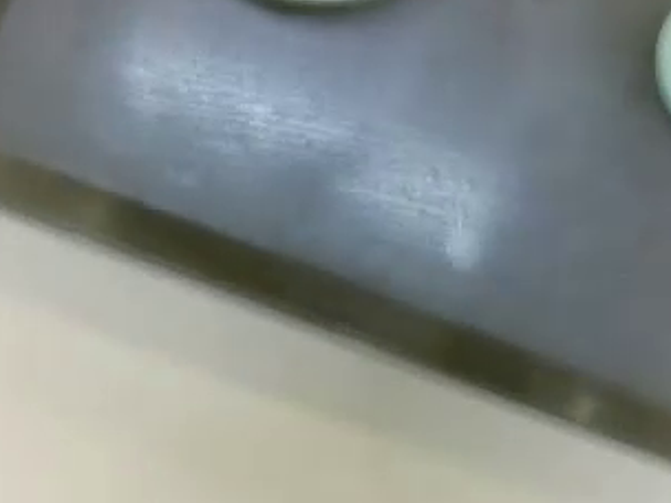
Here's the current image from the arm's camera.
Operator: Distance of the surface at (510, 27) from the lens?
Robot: 11.5 in
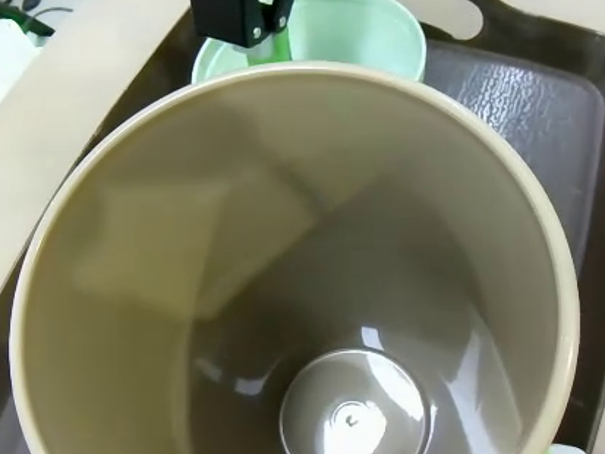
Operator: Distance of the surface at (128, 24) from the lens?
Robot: 15.4 in
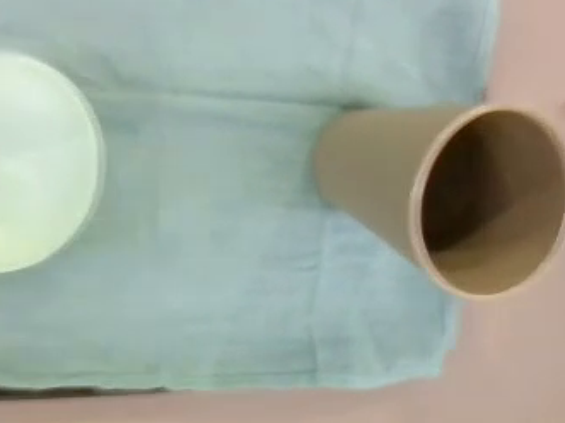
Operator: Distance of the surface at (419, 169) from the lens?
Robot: 9.5 in
